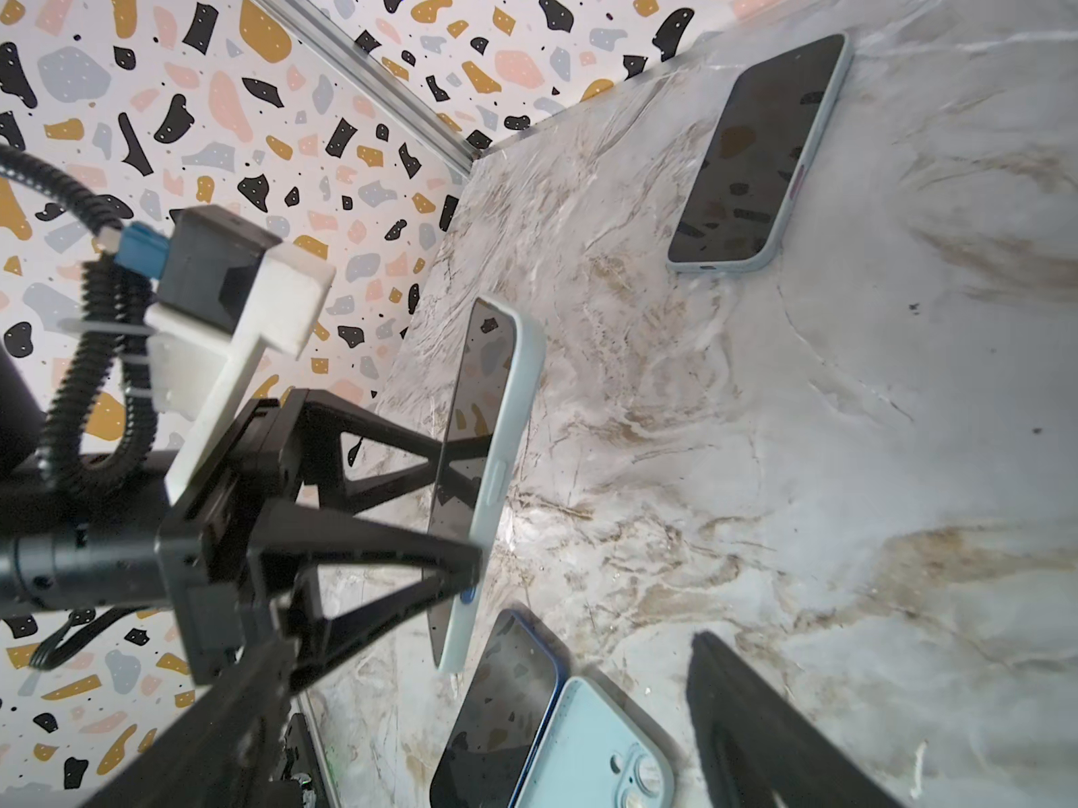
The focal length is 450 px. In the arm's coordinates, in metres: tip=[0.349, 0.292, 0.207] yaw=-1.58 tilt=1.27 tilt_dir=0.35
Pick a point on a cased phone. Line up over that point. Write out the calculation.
Cased phone: at (482, 475)
Spot straight below the gripper: (808, 707)
Gap right in the image ≈ -0.034 m
Gap up in the image ≈ 0.063 m
Image right, in the arm's axes = (cos(yaw), sin(yaw)) = (cos(-1.58), sin(-1.58)) = (-0.009, -1.000)
Image up, in the arm's axes = (-sin(yaw), cos(yaw)) = (1.000, -0.009)
Move = gap right * image right + gap up * image up = -0.034 * (-0.009, -1.000) + 0.063 * (1.000, -0.009) = (0.063, 0.033) m
Target = tip + move = (0.349, 0.292) + (0.063, 0.033) = (0.412, 0.325) m
Distance to move = sqrt(0.063^2 + 0.033^2) = 0.071 m
Lined up to begin with (within 0.02 m)? 0.071 >= 0.02, so no
